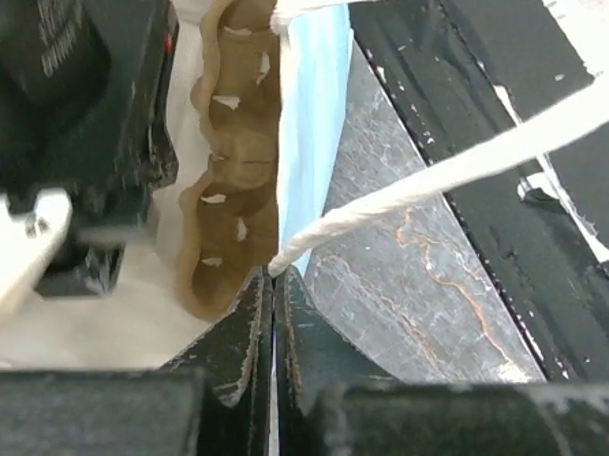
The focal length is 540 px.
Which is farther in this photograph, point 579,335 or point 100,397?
point 579,335

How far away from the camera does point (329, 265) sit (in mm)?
396

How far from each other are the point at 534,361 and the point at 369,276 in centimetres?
12.0

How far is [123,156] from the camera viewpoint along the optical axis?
130mm

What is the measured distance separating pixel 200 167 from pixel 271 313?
0.900 ft

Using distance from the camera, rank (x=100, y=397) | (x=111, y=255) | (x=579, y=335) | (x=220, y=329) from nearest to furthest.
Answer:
1. (x=100, y=397)
2. (x=220, y=329)
3. (x=111, y=255)
4. (x=579, y=335)

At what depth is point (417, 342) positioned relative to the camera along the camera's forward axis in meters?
0.378

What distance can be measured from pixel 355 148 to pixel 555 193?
13.5 centimetres

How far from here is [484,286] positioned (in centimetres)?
36.4

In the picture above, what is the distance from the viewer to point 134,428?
3.2 centimetres

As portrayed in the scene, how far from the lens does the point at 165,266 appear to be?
14.50 inches

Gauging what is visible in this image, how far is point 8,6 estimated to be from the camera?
108mm

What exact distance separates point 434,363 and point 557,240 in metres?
0.115

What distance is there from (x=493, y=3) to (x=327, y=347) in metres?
0.339

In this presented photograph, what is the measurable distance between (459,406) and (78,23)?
0.434ft

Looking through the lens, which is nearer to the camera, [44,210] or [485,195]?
[44,210]

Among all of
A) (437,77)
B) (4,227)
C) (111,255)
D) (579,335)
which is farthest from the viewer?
(437,77)

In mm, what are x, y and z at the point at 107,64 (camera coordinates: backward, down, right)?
(-144, -45, -54)

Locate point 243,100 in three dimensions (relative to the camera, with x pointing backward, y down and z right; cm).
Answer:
(-35.3, -8.5, -4.1)

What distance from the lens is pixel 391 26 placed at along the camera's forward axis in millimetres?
380

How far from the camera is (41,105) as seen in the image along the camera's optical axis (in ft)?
0.415

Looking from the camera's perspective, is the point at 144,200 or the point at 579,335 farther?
the point at 579,335

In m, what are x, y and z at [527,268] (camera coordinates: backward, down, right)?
(-0.355, 0.026, 0.145)
